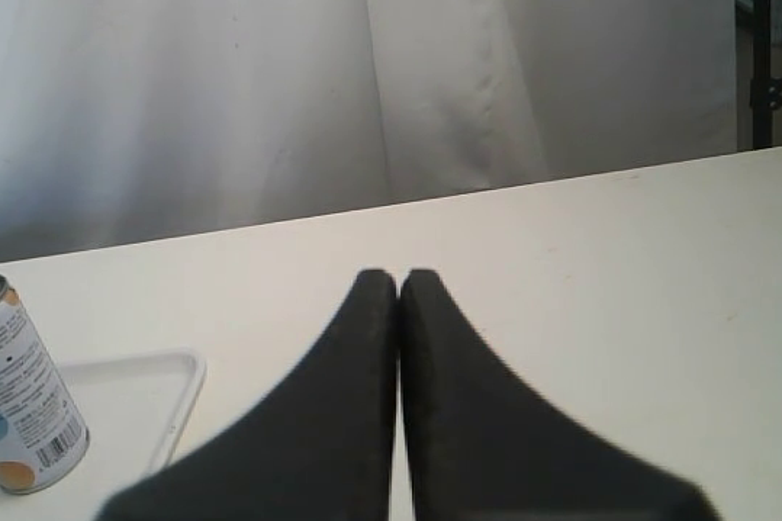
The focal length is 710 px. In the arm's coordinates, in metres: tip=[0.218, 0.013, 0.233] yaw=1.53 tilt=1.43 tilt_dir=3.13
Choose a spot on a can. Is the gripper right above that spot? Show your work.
Can: pixel (5, 389)
Where the gripper would land: below the picture
Offset right in the picture ≈ -0.258 m
Offset up in the picture ≈ 0.217 m
Picture right, in the arm's axes = (cos(yaw), sin(yaw)) = (cos(1.53), sin(1.53)) = (0.041, 0.999)
Picture up, in the arm's axes = (-sin(yaw), cos(yaw)) = (-0.999, 0.041)
Move = offset right × picture right + offset up × picture up = -0.258 × (0.041, 0.999) + 0.217 × (-0.999, 0.041) = (-0.227, -0.249) m
Goal = tip + move = (0.218, 0.013) + (-0.227, -0.249) = (-0.009, -0.236) m
Distance to move = √((-0.227)² + (-0.249)²) = 0.337 m
Lined up (within 0.02 m)? 0.337 ≥ 0.02, so no
